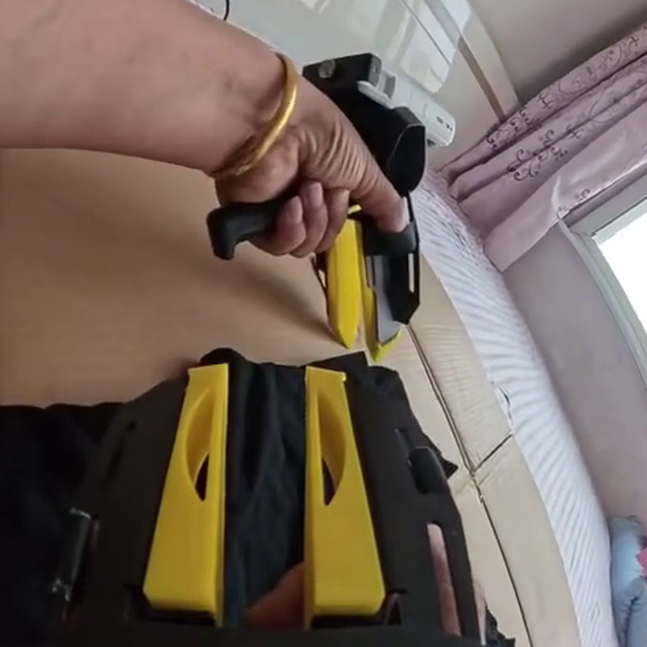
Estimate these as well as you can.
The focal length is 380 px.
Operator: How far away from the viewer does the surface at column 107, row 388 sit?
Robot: 8.3 in
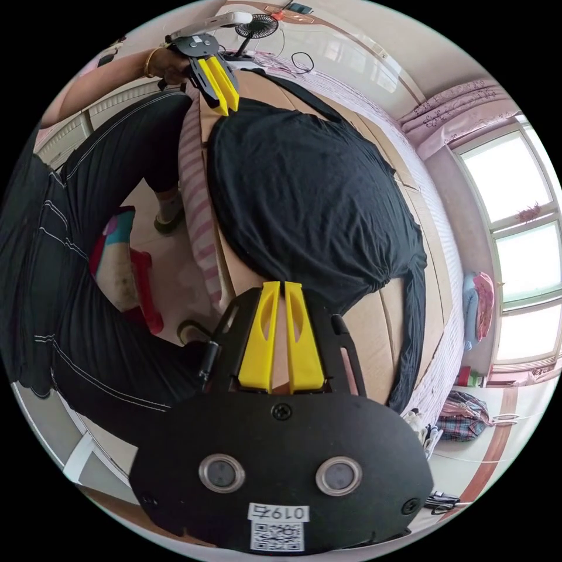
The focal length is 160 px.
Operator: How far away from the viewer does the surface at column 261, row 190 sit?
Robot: 10.4 in
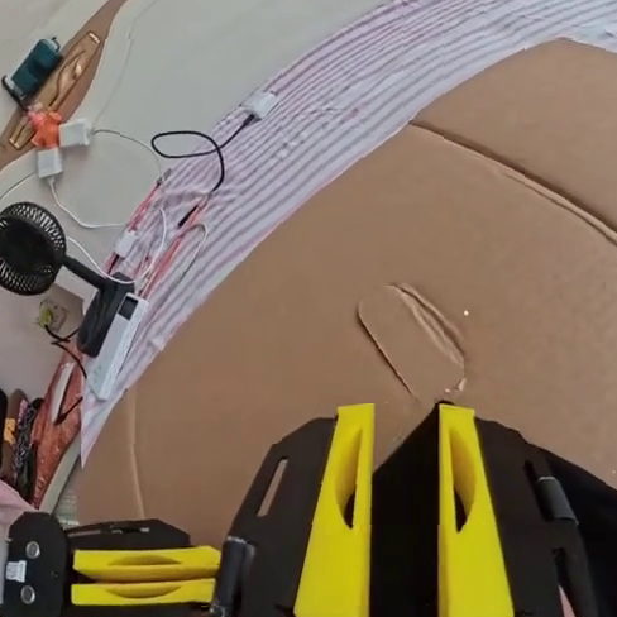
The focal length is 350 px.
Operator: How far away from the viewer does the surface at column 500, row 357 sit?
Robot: 9.6 in
